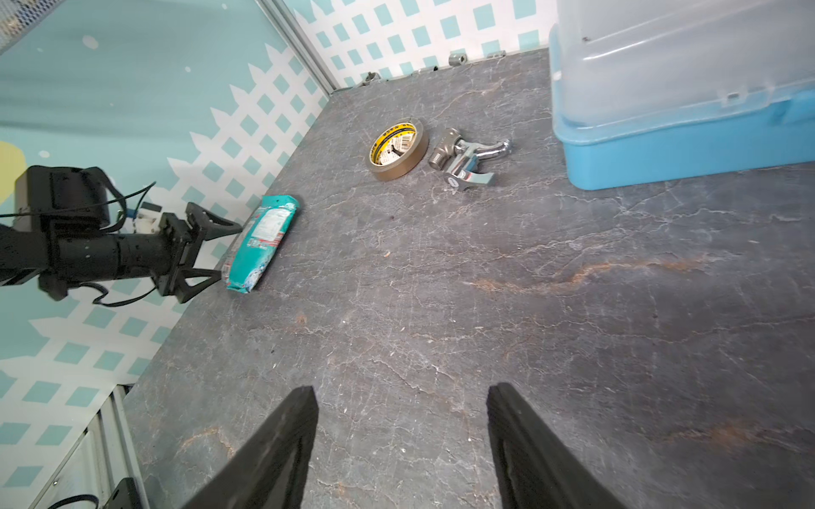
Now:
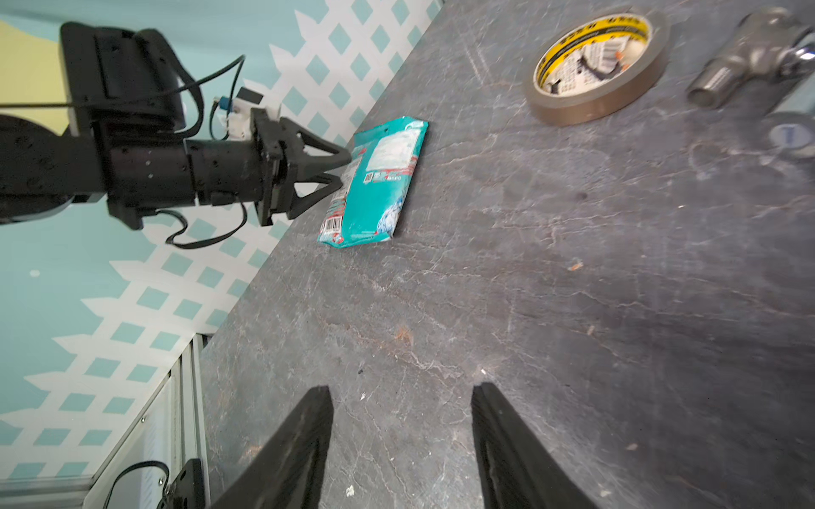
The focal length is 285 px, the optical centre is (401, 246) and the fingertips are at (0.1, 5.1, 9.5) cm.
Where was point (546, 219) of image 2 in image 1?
[376, 232]
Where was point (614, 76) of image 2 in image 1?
[403, 155]
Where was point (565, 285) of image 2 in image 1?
[382, 264]
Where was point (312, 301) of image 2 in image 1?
[234, 319]
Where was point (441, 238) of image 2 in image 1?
[324, 254]
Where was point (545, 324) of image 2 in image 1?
[373, 287]
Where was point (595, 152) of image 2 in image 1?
[398, 194]
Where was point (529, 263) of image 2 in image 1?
[367, 257]
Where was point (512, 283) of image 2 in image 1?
[359, 270]
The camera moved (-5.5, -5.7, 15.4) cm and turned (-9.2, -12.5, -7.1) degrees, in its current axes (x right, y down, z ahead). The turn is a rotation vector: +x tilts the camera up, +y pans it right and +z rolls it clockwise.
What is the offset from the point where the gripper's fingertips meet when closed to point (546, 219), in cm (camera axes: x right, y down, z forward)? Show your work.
Same point in image 1: (376, 232)
Lens distortion: small
Corrected for the turn = (376, 232) rotated by (9.2, 12.5, 7.1) degrees = (443, 186)
Disparity in x = 443 − 546 = -103 px
Pixels from centre = 443 − 401 = 42 px
Depth = (focal length × move right − pixels from centre × move ahead) / disparity = (285 × (-5.5) − 42 × 15.4) / (-103) = (-1567.5 − 646.8) / (-103) = -2214.3 / (-103) = 21.5 cm
Right of the camera = (x − centre x) × depth / focal length = (546 − 401) × 21.5 / 285 = 10.9 cm
Down from the camera = (y − centre y) × depth / focal length = (219 − 246) × 21.5 / 285 = -2.0 cm
From the fingertips = (right, down, depth) − fingertips = (10.9, -2.0, 21.5) − (0.1, 5.1, 9.5) = (10.8, -7.1, 12.0) cm
Is that point where the fingertips would close? no
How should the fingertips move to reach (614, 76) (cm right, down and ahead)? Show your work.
Same point in image 1: (403, 155)
Lens distortion: small
Corrected for the turn = (403, 155) rotated by (9.2, 12.5, 7.1) degrees = (484, 103)
Disparity in x = 484 − 614 = -130 px
Pixels from centre = 484 − 401 = 83 px
Depth = (focal length × move right − pixels from centre × move ahead) / disparity = (285 × (-5.5) − 83 × 15.4) / (-130) = (-1567.5 − 1278.2) / (-130) = -2845.7 / (-130) = 21.9 cm
Right of the camera ≈ 16.4 cm
Down from the camera ≈ -12.1 cm
From the fingertips = (right, down, depth) − fingertips = (16.4, -12.1, 21.9) − (0.1, 5.1, 9.5) = (16.3, -17.2, 12.4) cm
Is that point where the fingertips would close? no
